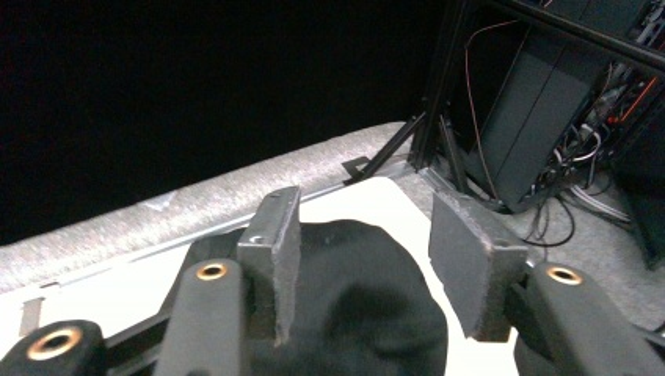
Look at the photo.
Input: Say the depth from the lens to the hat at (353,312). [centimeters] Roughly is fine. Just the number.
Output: 16
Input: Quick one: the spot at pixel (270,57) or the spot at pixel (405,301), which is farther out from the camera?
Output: spot at pixel (270,57)
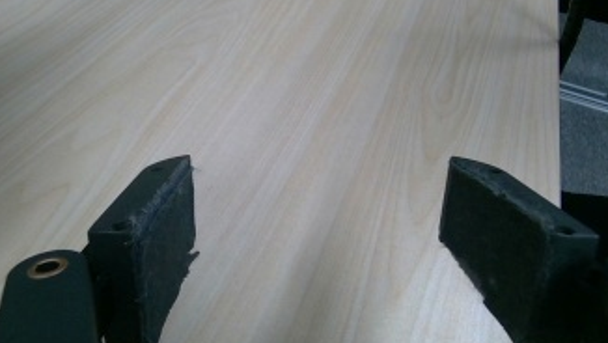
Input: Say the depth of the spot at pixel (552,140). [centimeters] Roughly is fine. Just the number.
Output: 25
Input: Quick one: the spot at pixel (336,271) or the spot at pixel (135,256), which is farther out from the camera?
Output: spot at pixel (336,271)
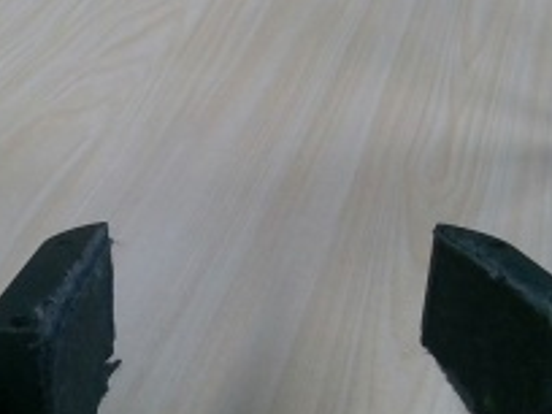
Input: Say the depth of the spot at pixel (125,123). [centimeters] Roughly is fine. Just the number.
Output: 28
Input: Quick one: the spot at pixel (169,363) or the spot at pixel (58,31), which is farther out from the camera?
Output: spot at pixel (58,31)
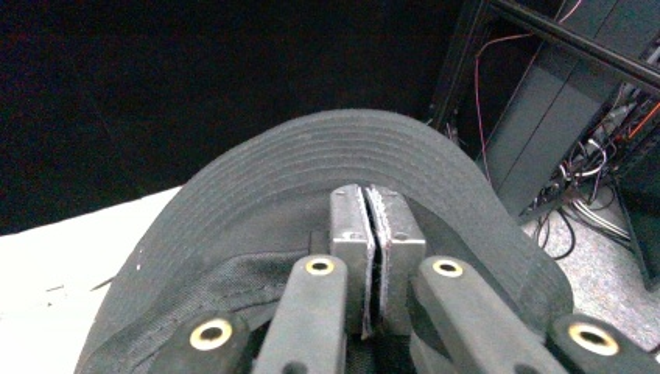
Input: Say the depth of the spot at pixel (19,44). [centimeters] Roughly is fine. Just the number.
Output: 70
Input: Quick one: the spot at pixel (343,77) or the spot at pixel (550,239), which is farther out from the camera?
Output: spot at pixel (550,239)
